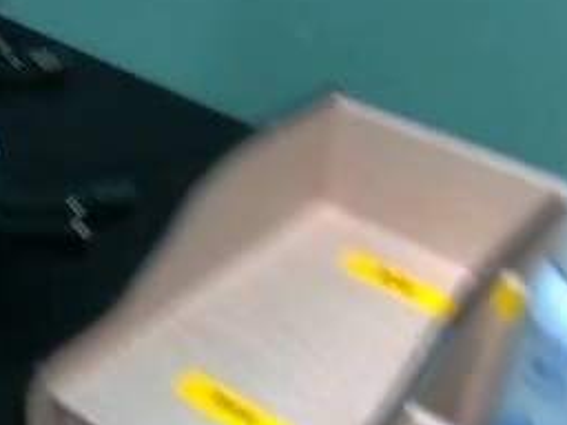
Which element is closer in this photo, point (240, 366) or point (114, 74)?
point (240, 366)

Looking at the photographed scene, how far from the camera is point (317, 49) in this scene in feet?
1.98

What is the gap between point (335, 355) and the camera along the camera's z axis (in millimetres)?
337

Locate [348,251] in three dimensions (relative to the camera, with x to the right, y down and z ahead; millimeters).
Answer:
(28, 18, 392)

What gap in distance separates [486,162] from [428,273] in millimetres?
54

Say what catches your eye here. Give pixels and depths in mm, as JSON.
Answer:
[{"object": "tiered storage box", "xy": [275, 304], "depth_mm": 358}]

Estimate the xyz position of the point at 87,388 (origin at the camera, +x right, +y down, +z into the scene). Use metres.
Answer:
(-0.072, 0.064, 0.310)

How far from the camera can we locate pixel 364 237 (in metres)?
0.40

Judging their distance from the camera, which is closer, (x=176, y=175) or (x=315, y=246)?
(x=315, y=246)

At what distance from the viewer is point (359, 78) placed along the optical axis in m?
0.59

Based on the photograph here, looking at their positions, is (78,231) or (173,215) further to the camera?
(173,215)

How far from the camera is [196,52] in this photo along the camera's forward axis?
2.211ft

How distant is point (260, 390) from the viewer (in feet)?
1.04

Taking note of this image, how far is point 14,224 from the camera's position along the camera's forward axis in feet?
1.10

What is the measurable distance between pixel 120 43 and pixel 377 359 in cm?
46.7

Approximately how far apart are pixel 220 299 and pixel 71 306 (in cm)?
14.6

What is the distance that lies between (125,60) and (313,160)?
0.38 m

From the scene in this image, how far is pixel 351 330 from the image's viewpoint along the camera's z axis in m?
0.35
